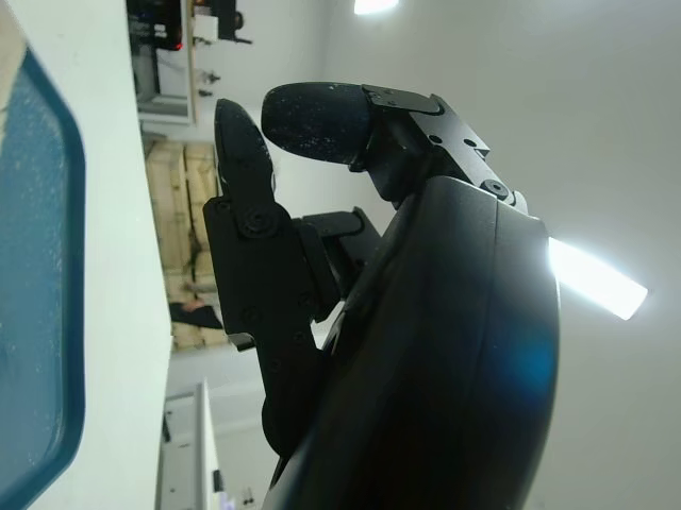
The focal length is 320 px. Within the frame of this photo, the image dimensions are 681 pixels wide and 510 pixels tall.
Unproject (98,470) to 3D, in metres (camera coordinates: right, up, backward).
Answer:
(-0.198, -0.190, -0.269)

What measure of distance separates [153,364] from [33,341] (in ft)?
1.214

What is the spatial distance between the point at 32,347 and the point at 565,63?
257.2cm

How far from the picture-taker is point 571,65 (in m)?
1.826

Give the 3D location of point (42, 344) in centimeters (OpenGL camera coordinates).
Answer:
(-17.5, -5.8, -19.1)

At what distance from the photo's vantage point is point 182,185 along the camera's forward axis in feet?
10.507

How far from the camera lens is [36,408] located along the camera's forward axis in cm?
18.1

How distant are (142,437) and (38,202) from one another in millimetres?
366

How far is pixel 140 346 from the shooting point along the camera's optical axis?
0.446m

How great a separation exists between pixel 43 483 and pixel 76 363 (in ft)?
0.282

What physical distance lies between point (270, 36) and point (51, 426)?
4.654 m

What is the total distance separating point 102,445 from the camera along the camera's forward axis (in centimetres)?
28.5

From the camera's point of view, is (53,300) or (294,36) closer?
(53,300)

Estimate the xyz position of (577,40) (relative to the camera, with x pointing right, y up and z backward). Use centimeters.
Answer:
(141.7, 119.2, -178.0)

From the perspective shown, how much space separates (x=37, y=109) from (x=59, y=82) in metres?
0.051

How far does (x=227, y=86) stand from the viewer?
381.8cm

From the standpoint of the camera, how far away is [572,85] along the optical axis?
184.0 cm

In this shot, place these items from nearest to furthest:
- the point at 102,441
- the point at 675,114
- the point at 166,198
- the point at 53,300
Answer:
the point at 53,300 < the point at 102,441 < the point at 675,114 < the point at 166,198

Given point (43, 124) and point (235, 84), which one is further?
point (235, 84)

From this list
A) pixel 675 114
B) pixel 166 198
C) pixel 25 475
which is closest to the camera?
pixel 25 475

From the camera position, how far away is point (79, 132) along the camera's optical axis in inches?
9.37

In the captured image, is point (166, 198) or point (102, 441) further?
point (166, 198)

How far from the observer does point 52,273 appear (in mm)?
208
